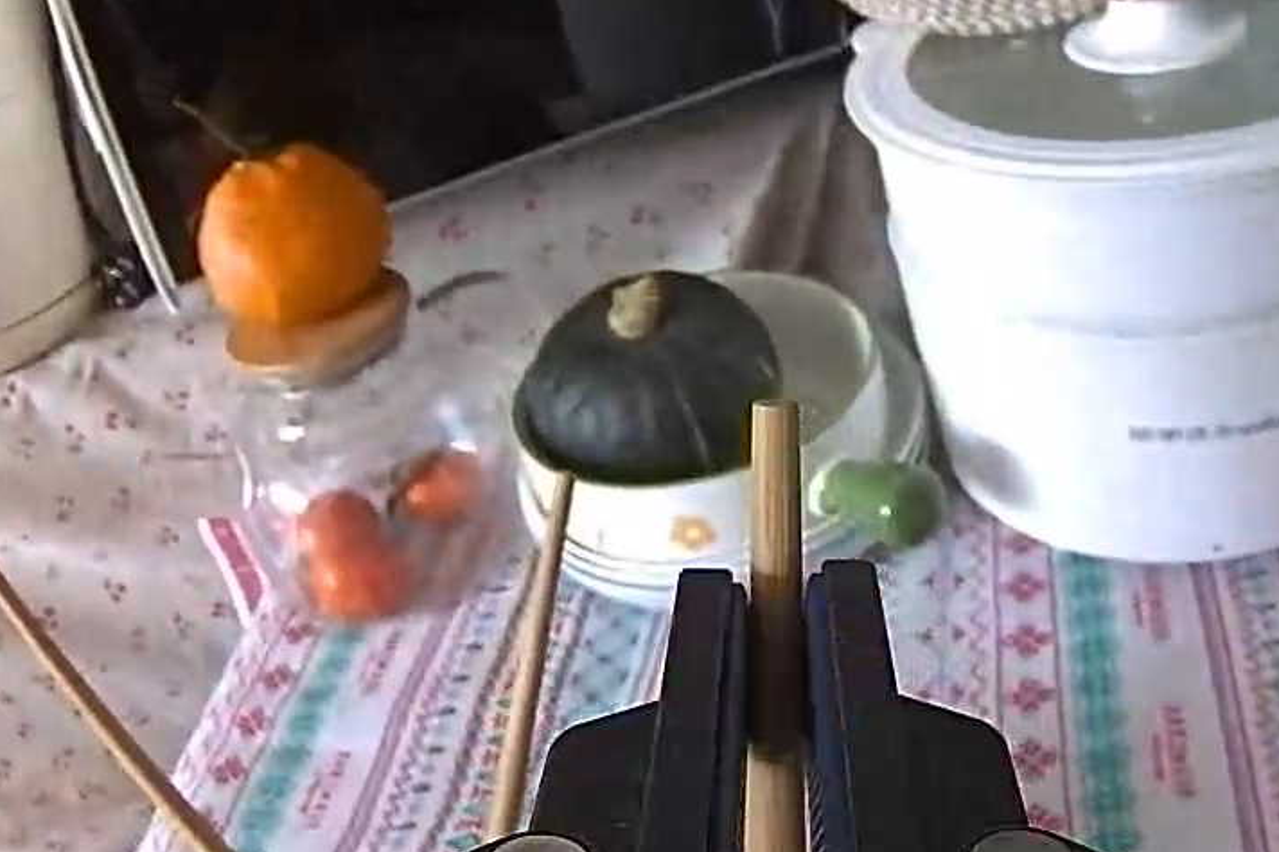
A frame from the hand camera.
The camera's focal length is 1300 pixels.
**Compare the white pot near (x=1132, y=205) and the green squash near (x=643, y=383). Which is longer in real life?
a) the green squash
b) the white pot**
b

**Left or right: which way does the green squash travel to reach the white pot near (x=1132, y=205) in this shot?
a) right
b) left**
a

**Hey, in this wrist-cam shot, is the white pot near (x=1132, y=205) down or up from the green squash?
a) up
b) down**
a

